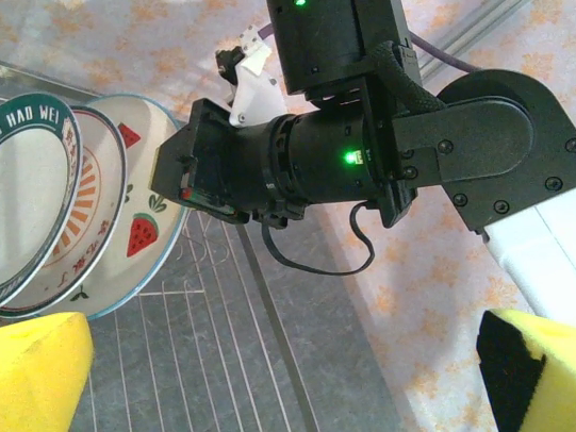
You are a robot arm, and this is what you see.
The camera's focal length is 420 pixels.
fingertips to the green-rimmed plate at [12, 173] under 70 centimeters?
Yes
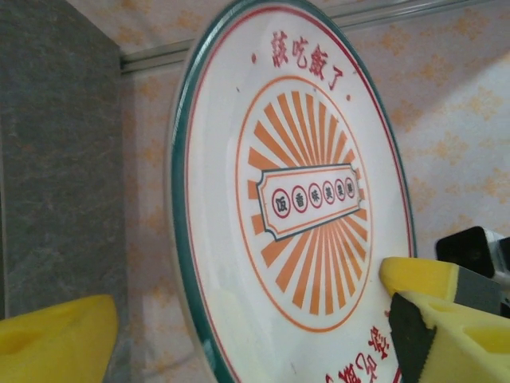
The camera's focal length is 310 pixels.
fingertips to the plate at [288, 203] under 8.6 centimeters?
Yes
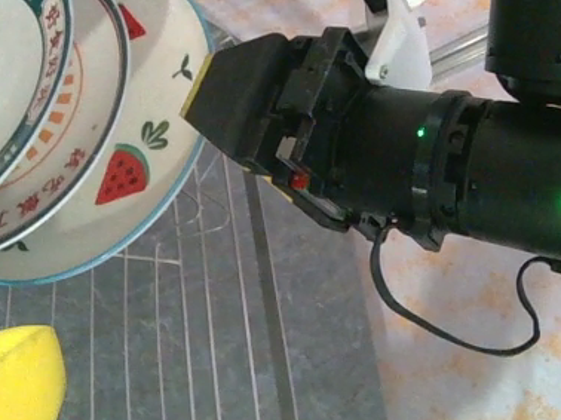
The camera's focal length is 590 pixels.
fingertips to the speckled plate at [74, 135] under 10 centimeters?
No
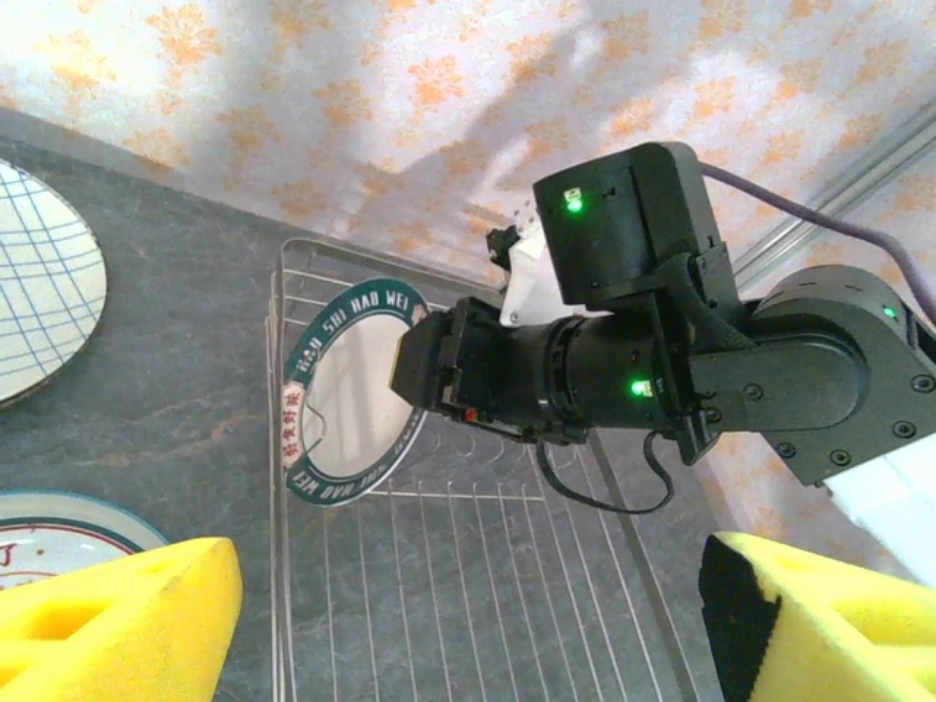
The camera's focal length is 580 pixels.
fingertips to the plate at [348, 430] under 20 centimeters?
No
